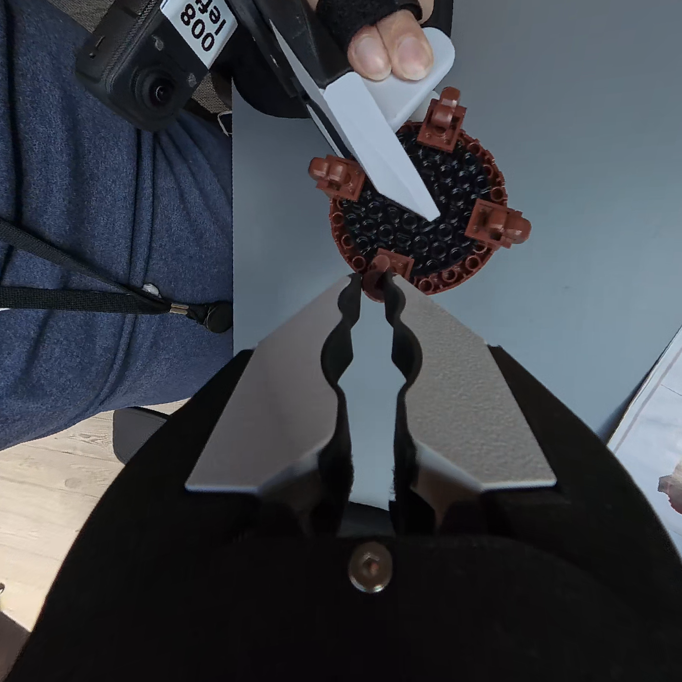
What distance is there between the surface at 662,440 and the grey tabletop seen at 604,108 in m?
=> 0.244 m
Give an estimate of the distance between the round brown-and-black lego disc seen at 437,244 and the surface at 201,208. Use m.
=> 0.265 m
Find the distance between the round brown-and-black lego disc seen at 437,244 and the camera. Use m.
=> 0.149 m
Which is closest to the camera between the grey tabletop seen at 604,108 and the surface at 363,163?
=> the surface at 363,163
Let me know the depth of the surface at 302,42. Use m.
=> 0.129 m
